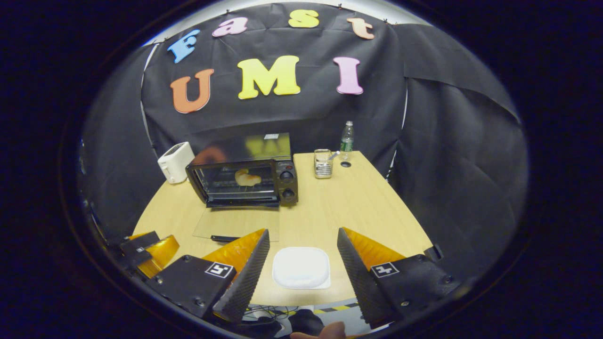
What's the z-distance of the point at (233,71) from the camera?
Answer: Estimated at 24.4 inches.
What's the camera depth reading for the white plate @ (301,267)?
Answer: Around 11.4 inches.
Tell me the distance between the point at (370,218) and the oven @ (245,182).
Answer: Just about 16.7 inches.
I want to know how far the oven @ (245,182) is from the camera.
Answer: About 18.9 inches.
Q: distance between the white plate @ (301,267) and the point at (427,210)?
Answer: roughly 35.5 inches
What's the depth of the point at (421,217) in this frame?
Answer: 29.0 inches.
